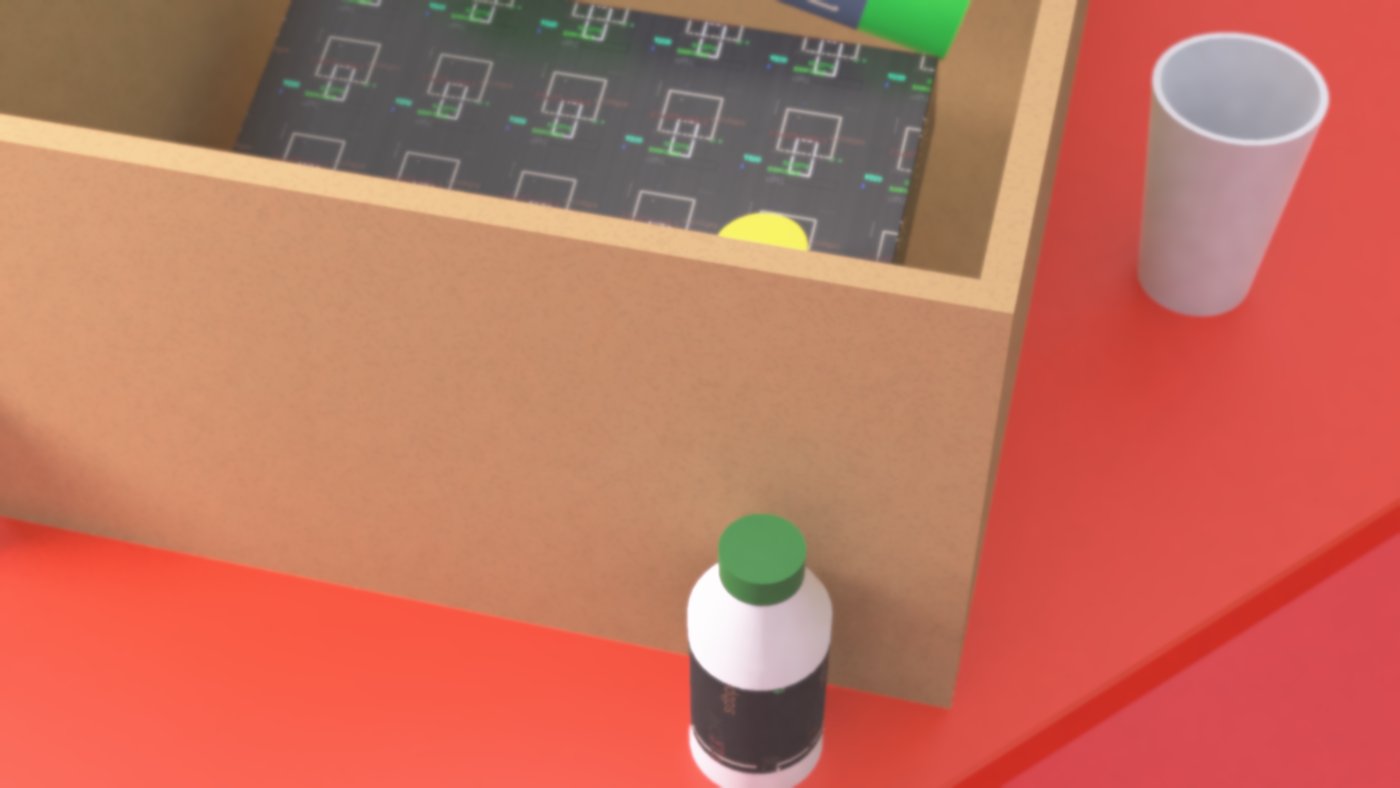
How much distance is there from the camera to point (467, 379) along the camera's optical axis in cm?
71.8

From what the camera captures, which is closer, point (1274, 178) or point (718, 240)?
point (718, 240)

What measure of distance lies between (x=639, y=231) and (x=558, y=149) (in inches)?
9.42

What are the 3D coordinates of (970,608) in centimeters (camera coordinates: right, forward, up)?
(10.8, 82.6, -8.6)

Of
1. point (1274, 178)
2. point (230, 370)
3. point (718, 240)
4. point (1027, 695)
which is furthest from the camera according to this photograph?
point (1274, 178)

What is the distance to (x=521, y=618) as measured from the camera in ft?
2.693

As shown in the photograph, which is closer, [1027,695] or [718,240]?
[718,240]

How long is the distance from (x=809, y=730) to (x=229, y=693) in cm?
22.8

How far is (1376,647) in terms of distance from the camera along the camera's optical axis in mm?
1895

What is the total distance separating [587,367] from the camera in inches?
27.47

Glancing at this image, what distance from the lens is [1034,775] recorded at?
180.7cm

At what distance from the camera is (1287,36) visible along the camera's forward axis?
106.6 cm

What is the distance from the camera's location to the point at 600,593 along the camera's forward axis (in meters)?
0.795

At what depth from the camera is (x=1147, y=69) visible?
104.9 centimetres

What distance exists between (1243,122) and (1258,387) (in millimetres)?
118

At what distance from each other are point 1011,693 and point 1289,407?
20.0 cm

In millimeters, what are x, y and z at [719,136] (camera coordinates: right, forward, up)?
(8, 882, 110)
